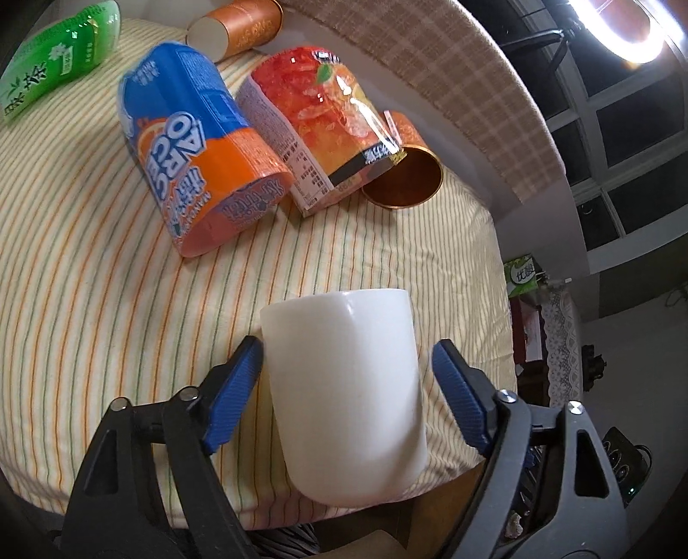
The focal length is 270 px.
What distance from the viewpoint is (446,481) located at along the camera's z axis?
0.191 m

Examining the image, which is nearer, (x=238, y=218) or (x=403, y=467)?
(x=403, y=467)

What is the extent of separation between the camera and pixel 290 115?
0.120 m

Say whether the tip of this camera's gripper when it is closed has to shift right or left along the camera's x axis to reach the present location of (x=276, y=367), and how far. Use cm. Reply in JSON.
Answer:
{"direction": "left", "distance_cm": 2.8}

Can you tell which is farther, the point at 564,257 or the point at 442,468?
the point at 564,257

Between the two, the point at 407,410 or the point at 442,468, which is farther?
the point at 442,468

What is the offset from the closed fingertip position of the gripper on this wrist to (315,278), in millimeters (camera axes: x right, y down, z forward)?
(-19, -30, 40)

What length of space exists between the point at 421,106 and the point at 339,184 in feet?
0.885

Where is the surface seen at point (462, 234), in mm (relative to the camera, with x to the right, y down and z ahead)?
(153, -48, 320)

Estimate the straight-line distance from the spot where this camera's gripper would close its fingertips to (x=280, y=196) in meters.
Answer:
0.086

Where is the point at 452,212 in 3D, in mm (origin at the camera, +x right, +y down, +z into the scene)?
(143, -78, 325)

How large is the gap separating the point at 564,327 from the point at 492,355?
84.4cm

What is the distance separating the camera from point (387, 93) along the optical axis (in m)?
0.286

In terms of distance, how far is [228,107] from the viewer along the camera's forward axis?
9.6cm

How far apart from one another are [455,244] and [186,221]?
0.294 m

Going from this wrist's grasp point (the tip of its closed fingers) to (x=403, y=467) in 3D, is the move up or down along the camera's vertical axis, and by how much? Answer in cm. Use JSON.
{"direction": "down", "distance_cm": 4.6}

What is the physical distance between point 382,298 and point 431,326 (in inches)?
5.80

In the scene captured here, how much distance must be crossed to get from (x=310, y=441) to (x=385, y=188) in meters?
0.213

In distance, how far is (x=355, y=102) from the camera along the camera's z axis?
0.126 m

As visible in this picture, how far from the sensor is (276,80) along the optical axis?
0.114 meters

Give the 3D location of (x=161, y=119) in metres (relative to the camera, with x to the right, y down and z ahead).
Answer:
(-0.081, -0.067, 0.081)

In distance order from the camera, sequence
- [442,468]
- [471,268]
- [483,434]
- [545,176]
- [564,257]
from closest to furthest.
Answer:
[483,434]
[442,468]
[471,268]
[545,176]
[564,257]

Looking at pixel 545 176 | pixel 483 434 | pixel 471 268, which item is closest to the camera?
pixel 483 434

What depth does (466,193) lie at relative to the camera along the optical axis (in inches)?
14.86

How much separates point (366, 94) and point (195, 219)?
0.306 m

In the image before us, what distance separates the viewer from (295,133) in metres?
0.123

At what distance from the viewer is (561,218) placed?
0.479 meters
